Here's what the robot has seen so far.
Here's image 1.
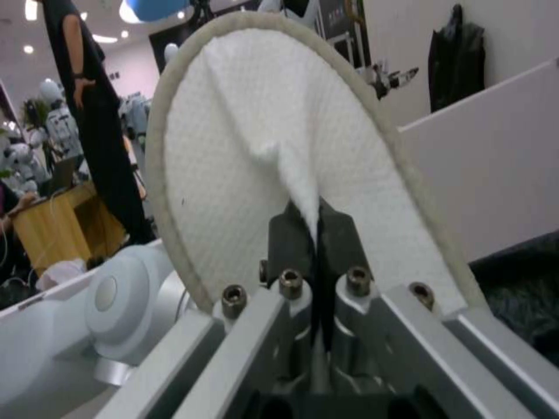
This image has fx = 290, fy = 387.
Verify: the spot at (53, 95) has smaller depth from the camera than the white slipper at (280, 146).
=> nope
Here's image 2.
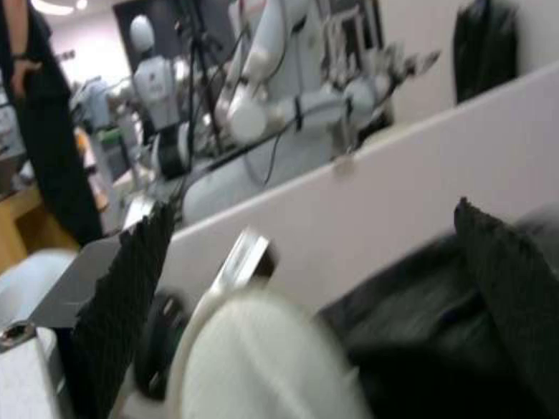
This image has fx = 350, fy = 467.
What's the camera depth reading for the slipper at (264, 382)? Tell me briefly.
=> The slipper at (264, 382) sits about 0.21 m away.
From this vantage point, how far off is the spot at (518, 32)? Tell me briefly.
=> It's about 1.19 m away.
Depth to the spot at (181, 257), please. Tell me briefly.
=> Depth: 0.64 m.
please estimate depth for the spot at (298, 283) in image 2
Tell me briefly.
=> It's roughly 0.71 m from the lens.
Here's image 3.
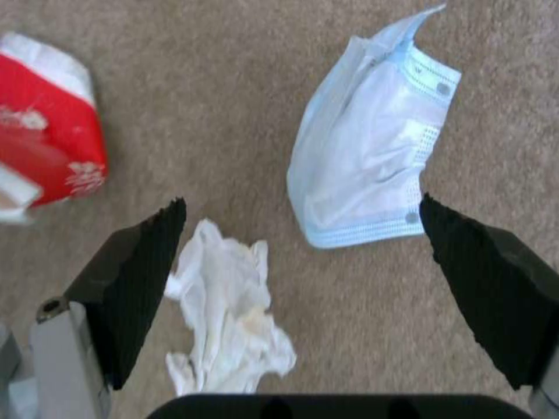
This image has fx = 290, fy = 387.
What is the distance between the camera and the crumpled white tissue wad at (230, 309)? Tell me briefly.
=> 0.17 m from the camera.
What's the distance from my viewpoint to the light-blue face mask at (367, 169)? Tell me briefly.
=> The light-blue face mask at (367, 169) sits about 0.17 m away.
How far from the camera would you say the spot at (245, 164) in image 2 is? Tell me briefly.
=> It's about 1.10 m away.
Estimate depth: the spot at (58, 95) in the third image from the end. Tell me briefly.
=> I'd estimate 2.76 m.
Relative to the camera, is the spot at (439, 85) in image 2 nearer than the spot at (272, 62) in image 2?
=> nope
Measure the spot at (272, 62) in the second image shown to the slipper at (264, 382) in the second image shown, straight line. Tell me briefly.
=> Roughly 0.83 m.
